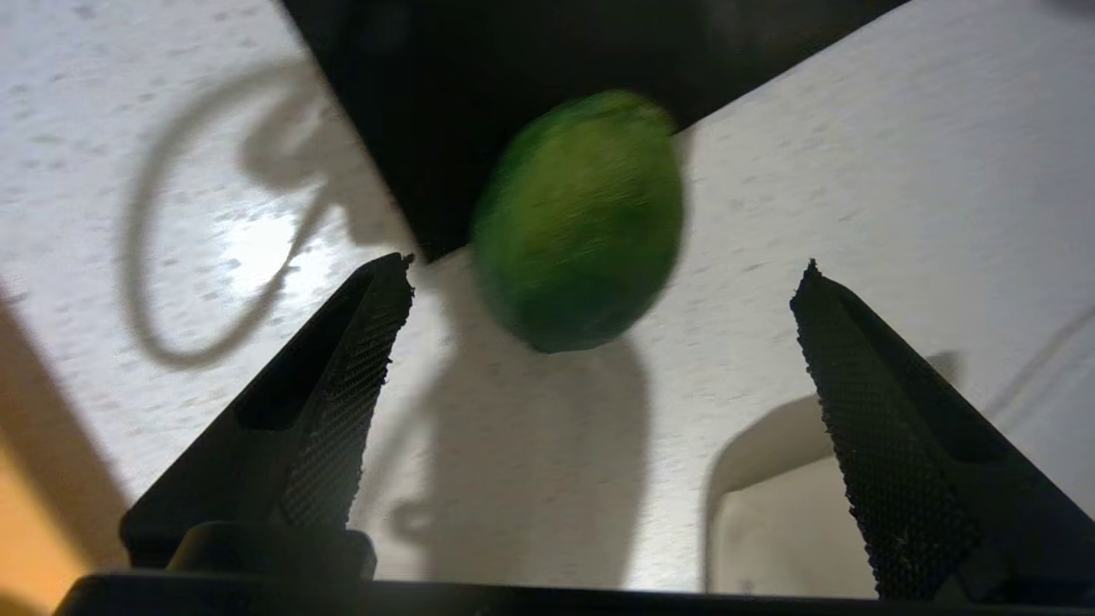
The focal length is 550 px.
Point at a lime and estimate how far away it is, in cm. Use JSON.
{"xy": [582, 223], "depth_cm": 14.4}
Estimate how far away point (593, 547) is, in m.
0.272
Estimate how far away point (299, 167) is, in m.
0.156
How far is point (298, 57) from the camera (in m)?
0.145
